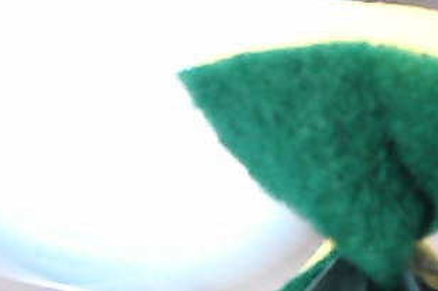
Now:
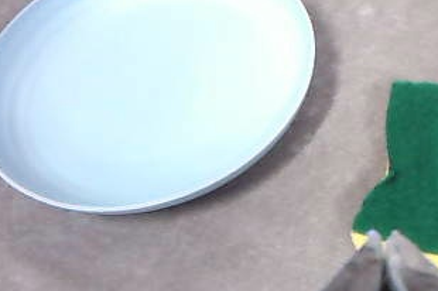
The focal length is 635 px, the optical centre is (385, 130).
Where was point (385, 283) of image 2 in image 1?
on the gripper
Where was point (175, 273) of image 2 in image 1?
out of view
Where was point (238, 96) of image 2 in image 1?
hidden
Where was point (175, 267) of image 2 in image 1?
out of view
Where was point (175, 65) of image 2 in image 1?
hidden
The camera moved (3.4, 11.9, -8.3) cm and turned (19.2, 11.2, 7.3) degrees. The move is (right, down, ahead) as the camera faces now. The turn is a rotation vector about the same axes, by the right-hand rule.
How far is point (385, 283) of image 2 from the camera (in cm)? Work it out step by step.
In image 1: it moves with the camera, so can't triangulate
Depth by eye ≈ 11.2 cm
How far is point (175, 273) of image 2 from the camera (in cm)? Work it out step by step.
In image 1: out of view, so can't triangulate
Depth by eye ≈ 33.5 cm
